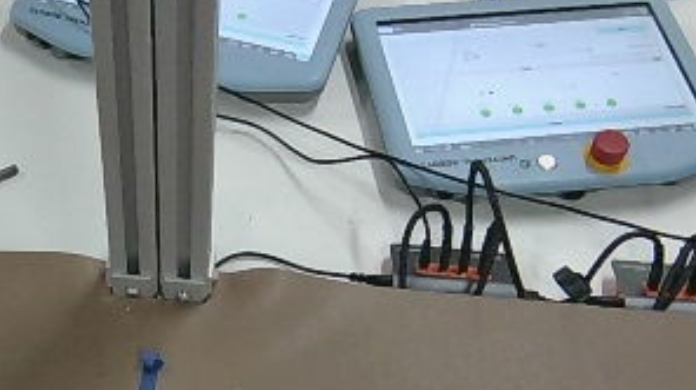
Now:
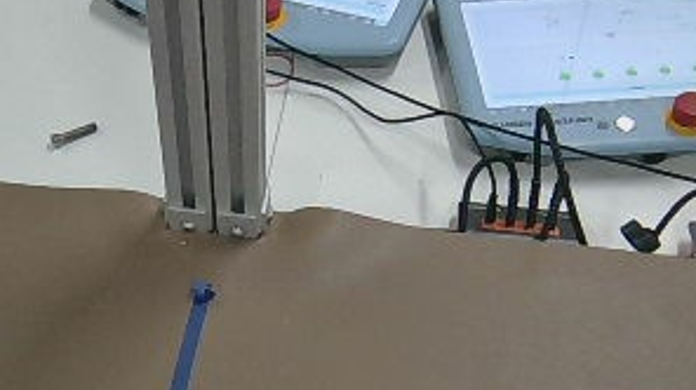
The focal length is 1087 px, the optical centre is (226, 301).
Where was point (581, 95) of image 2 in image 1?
[503, 132]
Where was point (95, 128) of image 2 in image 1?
[16, 170]
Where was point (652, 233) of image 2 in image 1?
[583, 279]
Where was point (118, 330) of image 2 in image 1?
out of view
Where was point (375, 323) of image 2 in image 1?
[327, 388]
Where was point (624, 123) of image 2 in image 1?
[545, 161]
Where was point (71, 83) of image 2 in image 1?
out of view
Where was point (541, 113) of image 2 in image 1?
[476, 165]
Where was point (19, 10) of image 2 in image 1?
out of view
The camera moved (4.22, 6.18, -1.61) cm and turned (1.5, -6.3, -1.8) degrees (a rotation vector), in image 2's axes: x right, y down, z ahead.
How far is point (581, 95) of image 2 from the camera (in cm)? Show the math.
In image 1: (503, 132)
Lens distortion: small
Corrected for the turn = (503, 132) rotated by (-1.5, 6.3, 1.8) degrees = (638, 167)
Parallax in y = 167 - 95 = 72 px
Pixels from centre = 167 - 301 = -134 px
Depth = (focal length × move down - pixels from centre × move ahead) / parallax = (1087 × 6.18 - (-134) × (-1.61)) / 72 = (6717.66 - 215.74) / 72 = 6501.92 / 72 = 90.3 cm
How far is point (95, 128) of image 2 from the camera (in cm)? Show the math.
In image 1: (16, 170)
Lens distortion: small
Corrected for the turn = (16, 170) rotated by (-1.5, 6.3, 1.8) degrees = (142, 196)
Parallax in y = 196 - 128 = 68 px
Pixels from centre = 196 - 301 = -105 px
Depth = (focal length × move down - pixels from centre × move ahead) / parallax = (1087 × 6.18 - (-105) × (-1.61)) / 68 = (6717.66 - 169.05) / 68 = 6548.61 / 68 = 96.3 cm
